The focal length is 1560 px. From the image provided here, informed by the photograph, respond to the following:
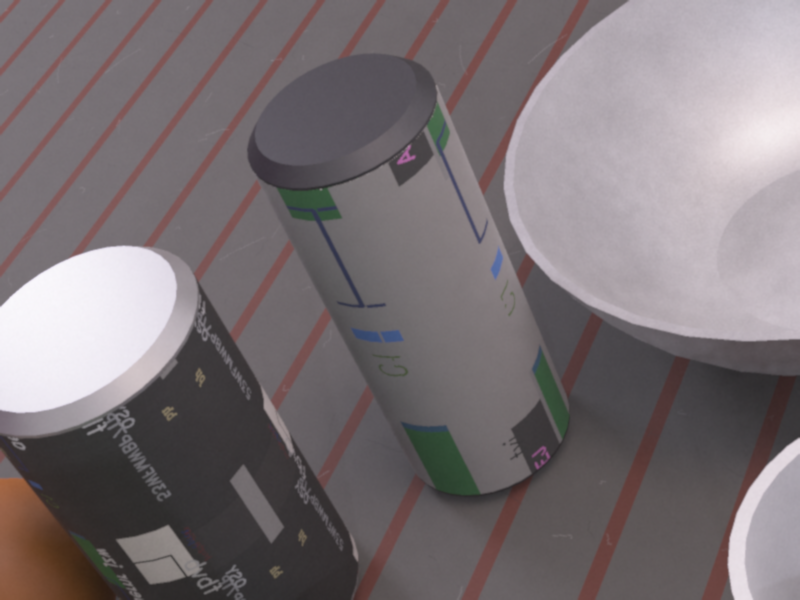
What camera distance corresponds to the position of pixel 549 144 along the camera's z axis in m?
0.506

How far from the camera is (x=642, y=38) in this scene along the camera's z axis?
0.528 metres

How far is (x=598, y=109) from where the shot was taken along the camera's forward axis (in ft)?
1.711

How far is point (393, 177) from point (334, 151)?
1.6 cm

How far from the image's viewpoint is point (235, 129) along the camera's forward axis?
26.39 inches

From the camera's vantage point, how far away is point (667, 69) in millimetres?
532

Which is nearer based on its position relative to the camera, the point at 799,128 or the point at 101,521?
the point at 101,521

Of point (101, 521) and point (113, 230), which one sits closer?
point (101, 521)

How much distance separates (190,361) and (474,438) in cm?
10.1

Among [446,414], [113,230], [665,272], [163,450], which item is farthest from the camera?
[113,230]

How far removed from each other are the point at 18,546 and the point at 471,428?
5.26 inches

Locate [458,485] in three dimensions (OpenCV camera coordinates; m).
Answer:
(0.018, 0.056, 0.466)

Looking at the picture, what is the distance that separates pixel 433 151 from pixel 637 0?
161 mm

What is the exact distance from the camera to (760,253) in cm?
50.0

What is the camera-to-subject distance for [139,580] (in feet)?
1.367

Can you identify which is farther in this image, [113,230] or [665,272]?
[113,230]

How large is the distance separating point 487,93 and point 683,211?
0.429 ft

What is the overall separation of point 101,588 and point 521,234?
0.532 feet

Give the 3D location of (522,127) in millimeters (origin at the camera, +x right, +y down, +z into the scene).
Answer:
(39, -55, 497)

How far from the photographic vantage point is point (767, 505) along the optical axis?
0.985 ft

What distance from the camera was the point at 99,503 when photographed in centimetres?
39.4

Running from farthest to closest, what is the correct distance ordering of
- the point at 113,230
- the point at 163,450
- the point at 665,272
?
1. the point at 113,230
2. the point at 665,272
3. the point at 163,450

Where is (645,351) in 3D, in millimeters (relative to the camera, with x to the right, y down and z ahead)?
(78, 16, 492)
